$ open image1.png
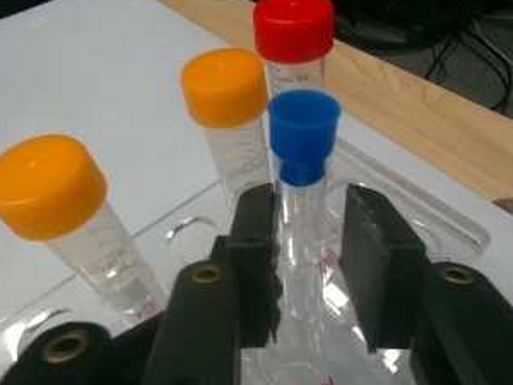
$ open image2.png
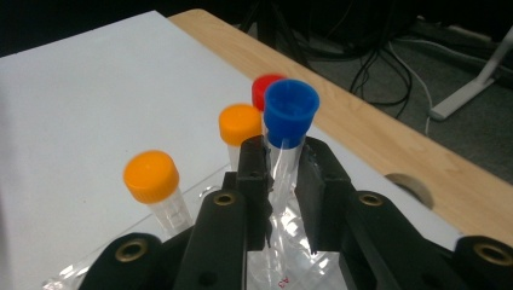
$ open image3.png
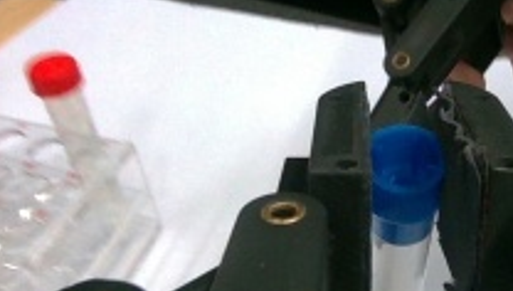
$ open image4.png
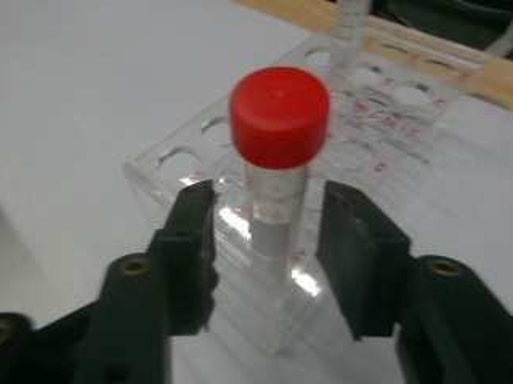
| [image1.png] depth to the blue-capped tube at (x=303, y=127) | 7 cm |
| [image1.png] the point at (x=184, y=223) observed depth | 22 cm |
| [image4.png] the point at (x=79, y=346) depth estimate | 6 cm |
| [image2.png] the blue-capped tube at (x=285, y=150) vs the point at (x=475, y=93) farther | the point at (x=475, y=93) |
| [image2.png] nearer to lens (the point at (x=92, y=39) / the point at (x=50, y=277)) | the point at (x=50, y=277) |
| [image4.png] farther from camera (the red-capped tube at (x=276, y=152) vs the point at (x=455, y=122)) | the point at (x=455, y=122) |
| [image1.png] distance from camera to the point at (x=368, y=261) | 8 cm |
